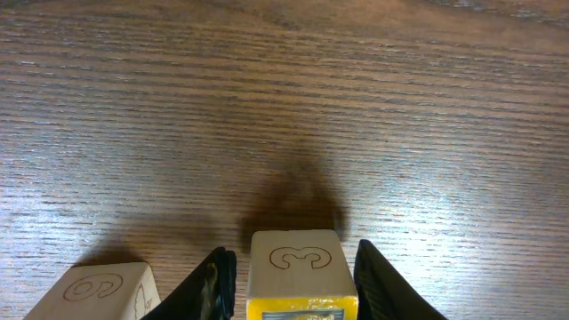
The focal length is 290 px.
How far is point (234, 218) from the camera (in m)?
0.099
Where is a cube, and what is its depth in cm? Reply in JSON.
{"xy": [300, 283], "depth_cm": 7.8}
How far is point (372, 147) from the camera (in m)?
0.091
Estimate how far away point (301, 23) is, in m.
0.078
